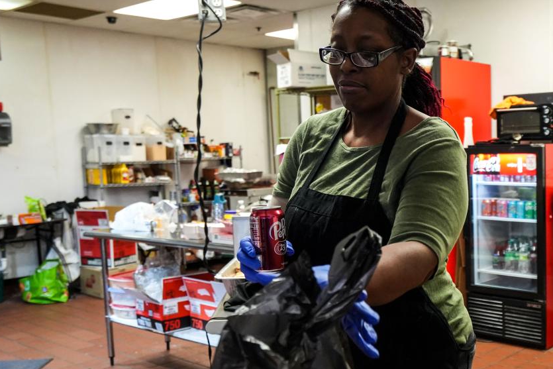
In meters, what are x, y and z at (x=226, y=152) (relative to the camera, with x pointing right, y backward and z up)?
(-0.74, -9.08, 0.48)

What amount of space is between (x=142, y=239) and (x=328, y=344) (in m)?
3.29

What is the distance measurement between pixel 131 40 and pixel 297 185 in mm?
7383

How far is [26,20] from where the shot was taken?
7322mm

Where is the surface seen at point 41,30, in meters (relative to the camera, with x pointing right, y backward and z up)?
(-2.89, -7.48, 1.89)

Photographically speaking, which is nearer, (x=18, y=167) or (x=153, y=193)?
(x=18, y=167)

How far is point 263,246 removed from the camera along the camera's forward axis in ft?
4.78

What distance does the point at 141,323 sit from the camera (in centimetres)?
434

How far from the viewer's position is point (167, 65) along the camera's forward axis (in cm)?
886

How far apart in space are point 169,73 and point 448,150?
313 inches

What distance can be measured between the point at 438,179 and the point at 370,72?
288 mm

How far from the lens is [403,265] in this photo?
1175 mm

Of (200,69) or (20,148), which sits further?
(20,148)

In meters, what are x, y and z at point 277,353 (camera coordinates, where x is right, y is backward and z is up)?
(0.00, -0.96, -0.27)

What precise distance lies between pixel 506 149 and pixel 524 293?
1138 millimetres

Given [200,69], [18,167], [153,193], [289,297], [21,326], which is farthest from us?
[153,193]

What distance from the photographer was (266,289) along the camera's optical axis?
1036mm

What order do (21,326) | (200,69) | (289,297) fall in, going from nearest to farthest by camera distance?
1. (289,297)
2. (200,69)
3. (21,326)

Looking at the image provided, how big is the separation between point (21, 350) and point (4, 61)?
3665mm

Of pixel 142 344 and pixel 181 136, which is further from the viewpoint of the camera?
pixel 181 136

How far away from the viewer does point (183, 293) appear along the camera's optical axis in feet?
13.6

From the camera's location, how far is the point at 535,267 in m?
4.94

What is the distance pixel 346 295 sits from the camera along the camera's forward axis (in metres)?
0.98
